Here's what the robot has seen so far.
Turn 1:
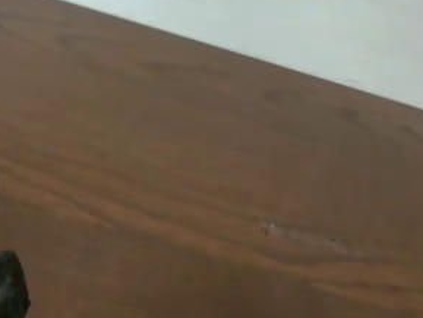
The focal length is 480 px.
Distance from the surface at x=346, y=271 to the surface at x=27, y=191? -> Approximately 233 millimetres.
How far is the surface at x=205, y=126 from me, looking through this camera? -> Approximately 458 millimetres.
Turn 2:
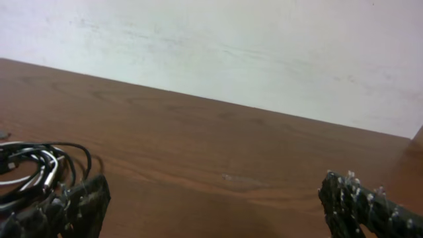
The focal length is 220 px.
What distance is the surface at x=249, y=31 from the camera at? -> Approximately 540 millimetres.
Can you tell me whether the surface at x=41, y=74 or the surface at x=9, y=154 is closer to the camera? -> The surface at x=9, y=154.
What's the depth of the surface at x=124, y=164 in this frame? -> Approximately 350 millimetres.
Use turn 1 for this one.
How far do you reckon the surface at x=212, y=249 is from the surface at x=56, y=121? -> Approximately 181 millimetres.
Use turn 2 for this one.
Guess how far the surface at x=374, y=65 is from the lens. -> Approximately 544 millimetres.
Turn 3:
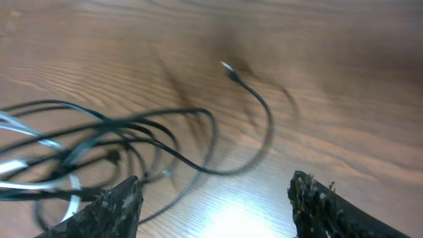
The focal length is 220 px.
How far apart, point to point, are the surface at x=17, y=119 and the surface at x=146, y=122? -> Approximately 440 millimetres.
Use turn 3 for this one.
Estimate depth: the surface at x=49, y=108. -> Approximately 510 millimetres.
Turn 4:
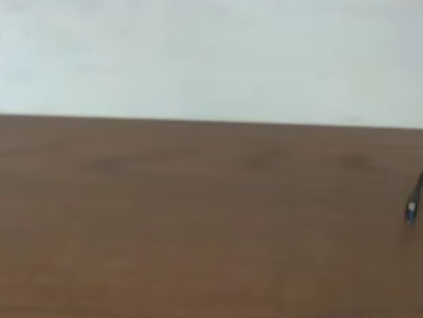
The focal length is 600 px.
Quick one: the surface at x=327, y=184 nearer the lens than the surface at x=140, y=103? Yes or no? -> Yes.
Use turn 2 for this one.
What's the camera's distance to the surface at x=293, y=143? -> Approximately 496 millimetres.
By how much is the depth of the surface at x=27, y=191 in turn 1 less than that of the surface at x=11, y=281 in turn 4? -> 54 millimetres.
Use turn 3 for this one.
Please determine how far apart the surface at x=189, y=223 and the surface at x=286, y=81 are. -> Approximately 248 millimetres.
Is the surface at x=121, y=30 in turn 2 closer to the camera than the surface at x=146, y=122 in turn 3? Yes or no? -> No.
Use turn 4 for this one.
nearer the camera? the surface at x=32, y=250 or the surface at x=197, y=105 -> The surface at x=32, y=250.
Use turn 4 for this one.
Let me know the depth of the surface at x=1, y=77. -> Approximately 630 millimetres.
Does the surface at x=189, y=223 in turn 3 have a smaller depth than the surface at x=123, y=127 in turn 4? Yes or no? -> Yes.
